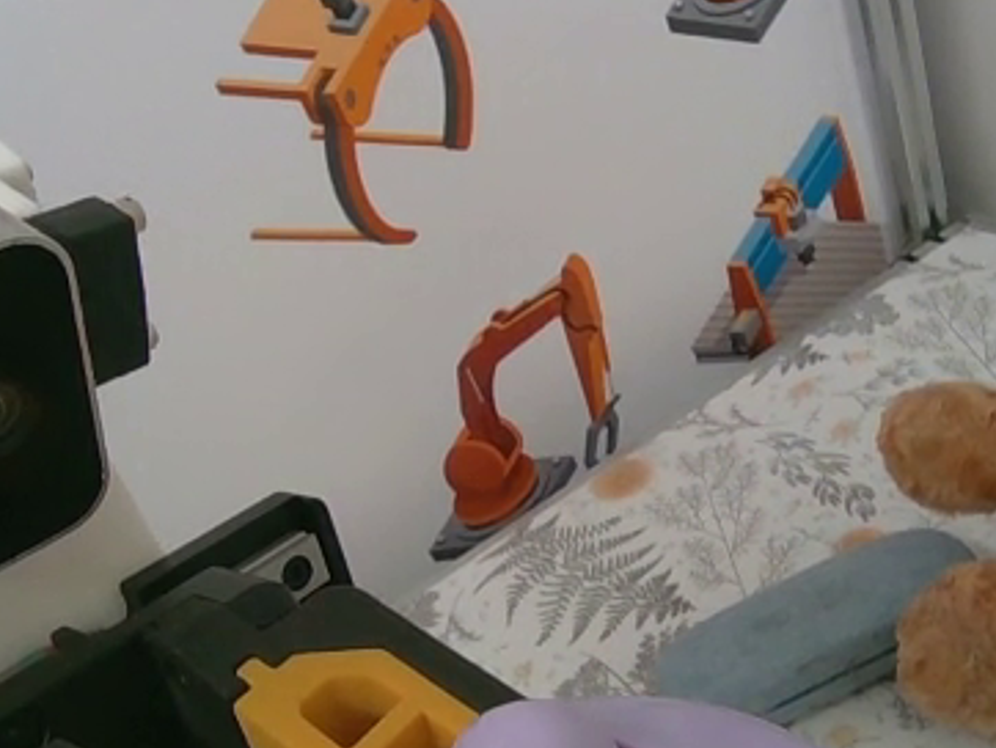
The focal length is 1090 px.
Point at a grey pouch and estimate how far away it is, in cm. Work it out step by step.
Pixel: (804, 644)
Opposite edges: (793, 579), (846, 693)
Apparent size = √((846 - 793)² + (693 - 579)²) = 126 px
Physical size ≈ 5.9 cm
Depth = focal length · physical size / apparent size = 1090 · 5.9 / 126 = 51.0 cm
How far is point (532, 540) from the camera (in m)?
0.689
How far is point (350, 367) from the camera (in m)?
0.697
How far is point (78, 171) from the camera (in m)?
0.583
